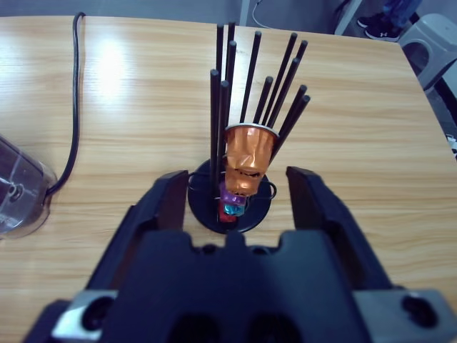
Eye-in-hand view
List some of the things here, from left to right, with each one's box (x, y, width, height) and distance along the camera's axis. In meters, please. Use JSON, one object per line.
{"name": "clear plastic container", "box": [0, 136, 56, 103], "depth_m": 0.211}
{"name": "black capsule holder", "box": [188, 160, 88, 74], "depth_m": 0.265}
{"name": "purple coffee capsule", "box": [220, 182, 26, 25], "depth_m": 0.179}
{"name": "copper coffee capsule", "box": [226, 124, 52, 72], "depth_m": 0.124}
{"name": "black shoe", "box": [357, 13, 27, 16], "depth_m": 1.728}
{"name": "black shoe", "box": [365, 23, 35, 19], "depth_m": 1.701}
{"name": "white plastic stool", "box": [398, 14, 59, 76], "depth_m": 1.060}

